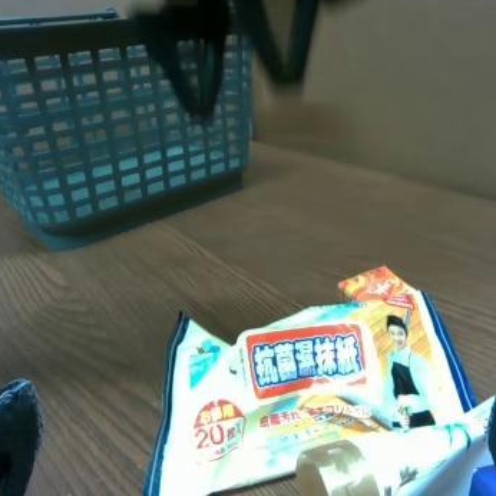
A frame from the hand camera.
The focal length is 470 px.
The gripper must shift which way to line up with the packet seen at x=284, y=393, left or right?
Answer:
right
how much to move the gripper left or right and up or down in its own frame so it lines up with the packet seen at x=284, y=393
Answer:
right: 1.3 cm, then down: 15.0 cm
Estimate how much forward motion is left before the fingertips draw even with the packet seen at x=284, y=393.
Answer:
about 16.3 cm
